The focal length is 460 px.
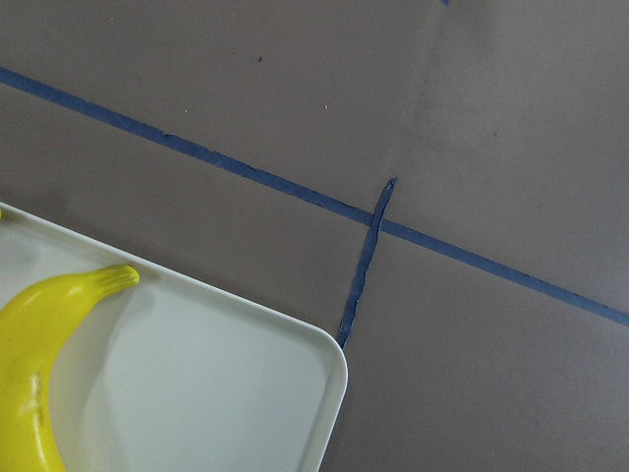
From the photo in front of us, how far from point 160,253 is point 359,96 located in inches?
7.61

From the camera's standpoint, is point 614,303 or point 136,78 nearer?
point 136,78

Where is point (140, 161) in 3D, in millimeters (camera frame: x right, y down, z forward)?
(-121, -53, 315)

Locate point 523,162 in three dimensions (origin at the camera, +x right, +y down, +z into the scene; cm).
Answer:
(17.9, -6.5, 39.3)

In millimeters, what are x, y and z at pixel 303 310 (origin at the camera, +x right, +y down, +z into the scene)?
(-9, 51, 328)

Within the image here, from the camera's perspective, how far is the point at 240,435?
303 mm

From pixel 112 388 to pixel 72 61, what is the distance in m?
0.222

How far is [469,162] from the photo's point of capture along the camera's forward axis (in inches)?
14.96

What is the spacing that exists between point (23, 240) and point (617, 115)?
0.503 metres

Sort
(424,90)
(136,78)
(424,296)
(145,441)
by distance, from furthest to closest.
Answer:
(424,90), (424,296), (136,78), (145,441)

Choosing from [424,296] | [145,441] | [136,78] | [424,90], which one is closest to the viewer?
[145,441]

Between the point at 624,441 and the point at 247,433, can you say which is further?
the point at 624,441

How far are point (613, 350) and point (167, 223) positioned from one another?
0.380m

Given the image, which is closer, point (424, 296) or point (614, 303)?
point (424, 296)

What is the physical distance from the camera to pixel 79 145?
307 millimetres

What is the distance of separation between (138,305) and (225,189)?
0.323ft

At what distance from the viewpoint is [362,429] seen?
32.6cm

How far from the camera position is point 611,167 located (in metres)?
0.417

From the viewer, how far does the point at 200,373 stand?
0.994 ft

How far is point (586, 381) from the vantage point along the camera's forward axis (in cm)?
37.8

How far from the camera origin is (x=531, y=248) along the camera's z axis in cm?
38.3

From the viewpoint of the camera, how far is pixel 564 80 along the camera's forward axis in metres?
0.418

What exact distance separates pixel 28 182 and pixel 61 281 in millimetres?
76
